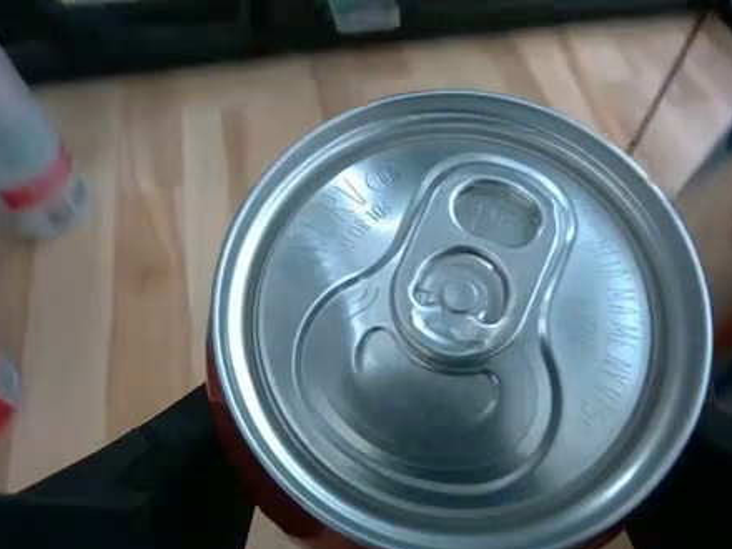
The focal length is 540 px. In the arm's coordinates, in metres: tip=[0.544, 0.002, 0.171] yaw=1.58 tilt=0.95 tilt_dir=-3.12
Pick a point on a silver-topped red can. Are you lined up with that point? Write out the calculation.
Silver-topped red can: at (458, 348)
Going straight down, the gripper lands at: (442, 386)
Error right in the picture ≈ -0.001 m
Error up in the picture ≈ -0.013 m (as if seen from straight overhead; perspective puts the point's pixel above the landing spot)
Picture right, in the arm's axes = (cos(yaw), sin(yaw)) = (cos(1.58), sin(1.58)) = (-0.009, 1.000)
Picture up, in the arm's axes = (-sin(yaw), cos(yaw)) = (-1.000, -0.009)
Move = error right × picture right + error up × picture up = -0.001 × (-0.009, 1.000) + (-0.013) × (-1.000, -0.009) = (0.013, -0.001) m
Goal = tip + move = (0.544, 0.002) + (0.013, -0.001) = (0.557, 0.001) m
Distance to move = √(0.013² + (-0.001)²) = 0.013 m
Lined up (within 0.02 m)? 0.013 < 0.02, so yes
